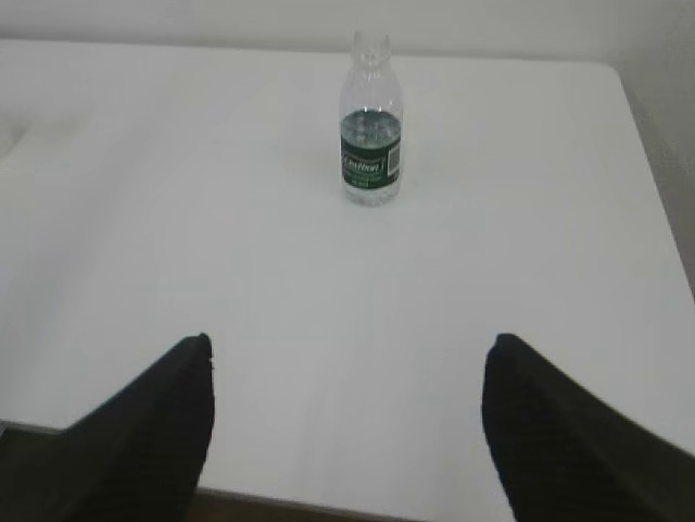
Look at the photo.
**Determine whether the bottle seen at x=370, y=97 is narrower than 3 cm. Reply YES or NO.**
NO

